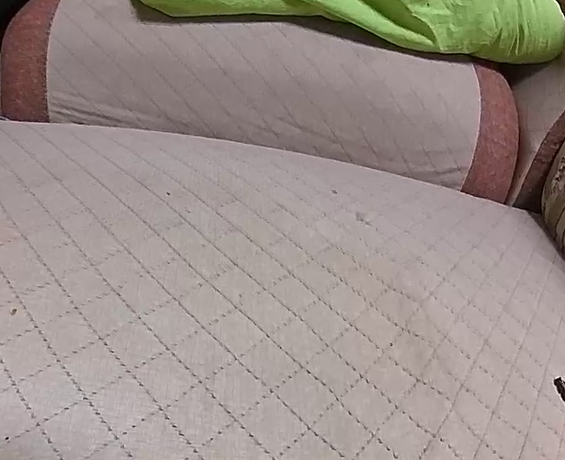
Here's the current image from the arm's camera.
From the lens, the pink quilted cushion at pixel x=207, y=299 is about 34.7 centimeters away.
Ranking point x=240, y=435 and point x=302, y=267 by depth, the farther comes out as point x=302, y=267.
The camera is separated from point x=67, y=241 by 36.5 centimeters.
The z-distance from the camera to point x=325, y=447 is 26.2 centimeters.
As far as I can tell, point x=406, y=299 is 40.9 centimeters from the camera.
The distance from the pink quilted cushion at pixel x=207, y=299 to point x=67, y=241 is 13.2 centimeters.
In terms of distance to the camera, between point x=149, y=162 and point x=89, y=124 the larger belongs to point x=89, y=124.
